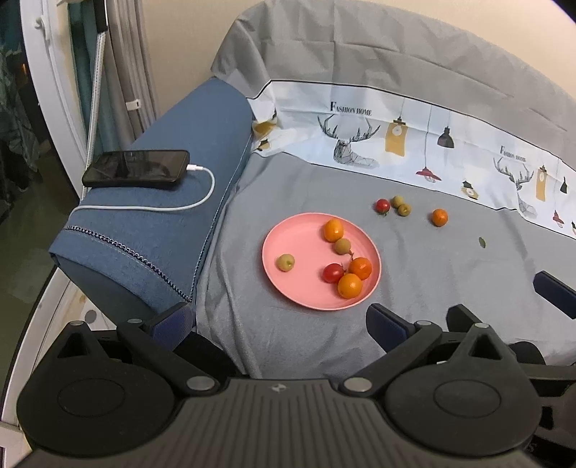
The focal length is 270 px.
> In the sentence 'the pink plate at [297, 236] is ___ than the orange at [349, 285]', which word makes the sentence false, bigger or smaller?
Smaller
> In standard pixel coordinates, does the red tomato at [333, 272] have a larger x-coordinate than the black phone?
Yes
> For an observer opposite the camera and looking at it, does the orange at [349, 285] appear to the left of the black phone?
Yes
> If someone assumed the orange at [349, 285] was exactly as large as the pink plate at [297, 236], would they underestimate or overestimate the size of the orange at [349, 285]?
Overestimate
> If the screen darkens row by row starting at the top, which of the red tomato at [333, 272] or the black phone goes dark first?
The black phone
